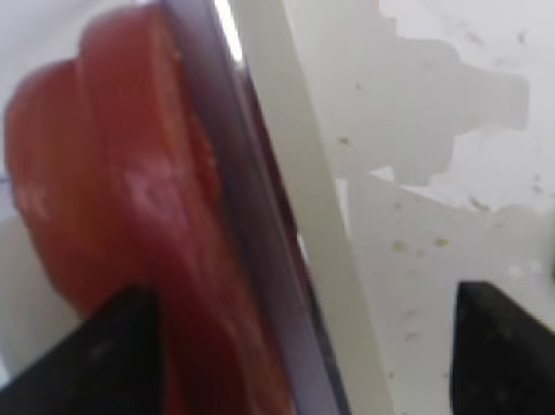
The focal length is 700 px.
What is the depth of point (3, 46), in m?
0.16
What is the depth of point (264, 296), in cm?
17.6
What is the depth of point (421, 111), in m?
0.16
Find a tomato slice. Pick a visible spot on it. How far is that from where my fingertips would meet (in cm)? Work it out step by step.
Where the fingertips would meet: at (308, 334), depth ≈ 12.1 cm
Tomato slice: at (110, 160), depth ≈ 10.6 cm
Forward = object depth - fingertip depth = 10.6 - 12.1 = -1.5 cm
Right of the fingertips ≈ -3.0 cm
Down from the fingertips ≈ -3.0 cm
Distance = √(forward² + right² + down²) = √((-1.5)² + (-3.0)² + (-3.0)²) = 4.5 cm
